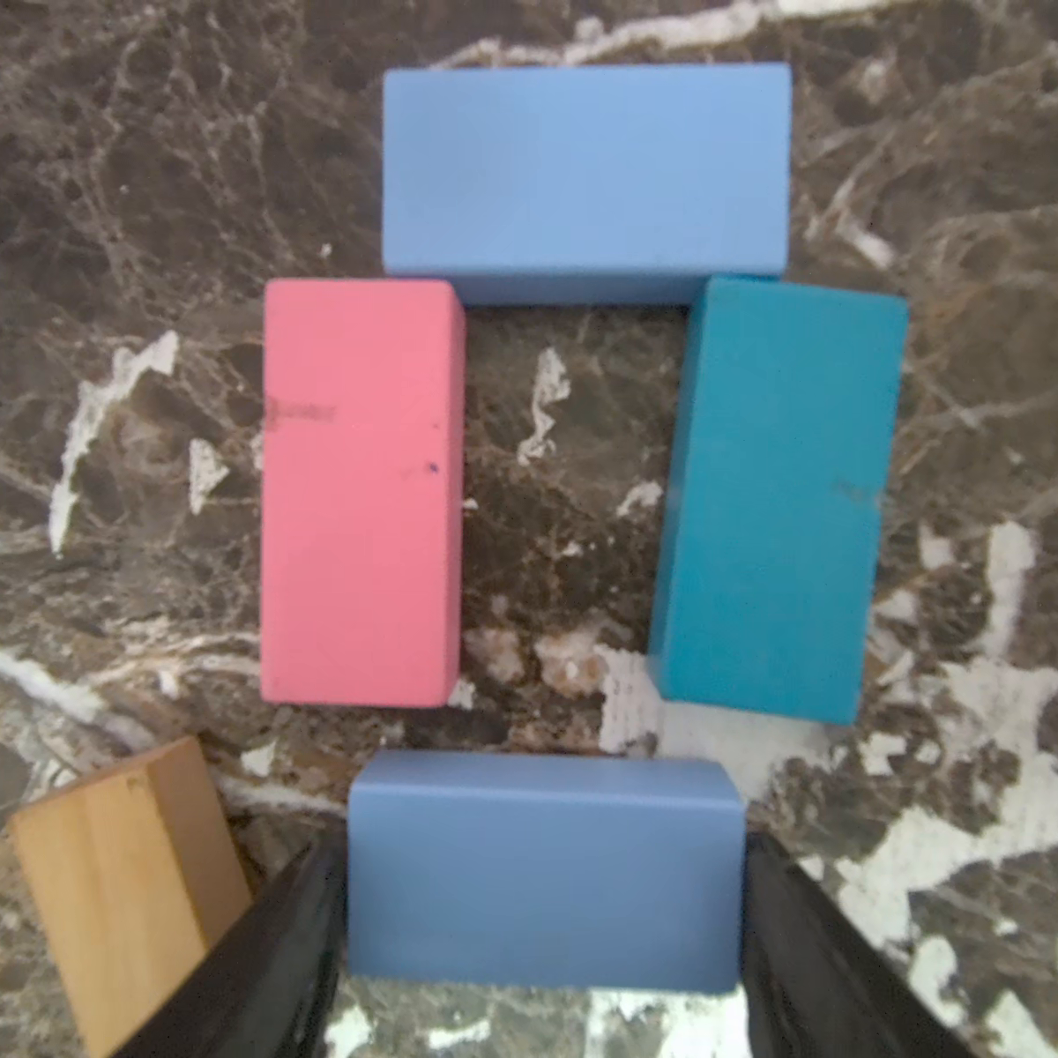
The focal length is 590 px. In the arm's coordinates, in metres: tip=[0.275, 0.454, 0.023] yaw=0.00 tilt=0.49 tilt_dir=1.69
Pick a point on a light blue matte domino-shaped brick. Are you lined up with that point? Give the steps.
Light blue matte domino-shaped brick: pixel (592, 185)
Spot straight below the gripper: (539, 869)
Offset right in the image ≈ 0.007 m
Offset up in the image ≈ 0.099 m
Image right, in the arm's axes = (cos(yaw), sin(yaw)) = (cos(0.00), sin(0.00)) = (1.000, 0.000)
Image up, in the arm's axes = (-sin(yaw), cos(yaw)) = (0.000, 1.000)
Move = offset right · image right + offset up · image up = 0.007 · (1.000, 0.000) + 0.099 · (0.000, 1.000) = (0.007, 0.099) m
Target = tip + move = (0.275, 0.454) + (0.007, 0.099) = (0.282, 0.553) m
Length of the move = √(0.007² + 0.099²) = 0.099 m
Lined up (within 0.02 m)? 0.099 ≥ 0.02, so no
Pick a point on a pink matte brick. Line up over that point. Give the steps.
Pink matte brick: pixel (362, 339)
Spot straight below the gripper: (539, 869)
Offset right in the image ≈ -0.027 m
Offset up in the image ≈ 0.077 m
Image right, in the arm's axes = (cos(yaw), sin(yaw)) = (cos(0.00), sin(0.00)) = (1.000, 0.000)
Image up, in the arm's axes = (-sin(yaw), cos(yaw)) = (0.000, 1.000)
Move = offset right · image right + offset up · image up = -0.027 · (1.000, 0.000) + 0.077 · (0.000, 1.000) = (-0.027, 0.077) m
Target = tip + move = (0.275, 0.454) + (-0.027, 0.077) = (0.248, 0.531) m
Length of the move = √((-0.027)² + 0.077²) = 0.082 m
Already lined up (within 0.02 m)? 0.082 ≥ 0.02, so no
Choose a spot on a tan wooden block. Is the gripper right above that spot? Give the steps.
Tan wooden block: pixel (127, 853)
Spot straight below the gripper: (539, 869)
Offset right in the image ≈ -0.065 m
Offset up in the image ≈ 0.003 m
Image right, in the arm's axes = (cos(yaw), sin(yaw)) = (cos(0.00), sin(0.00)) = (1.000, 0.000)
Image up, in the arm's axes = (-sin(yaw), cos(yaw)) = (0.000, 1.000)
Move = offset right · image right + offset up · image up = -0.065 · (1.000, 0.000) + 0.003 · (0.000, 1.000) = (-0.065, 0.003) m
Target = tip + move = (0.275, 0.454) + (-0.065, 0.003) = (0.210, 0.457) m
Length of the move = √((-0.065)² + 0.003²) = 0.065 m
Lined up (within 0.02 m)? 0.065 ≥ 0.02, so no
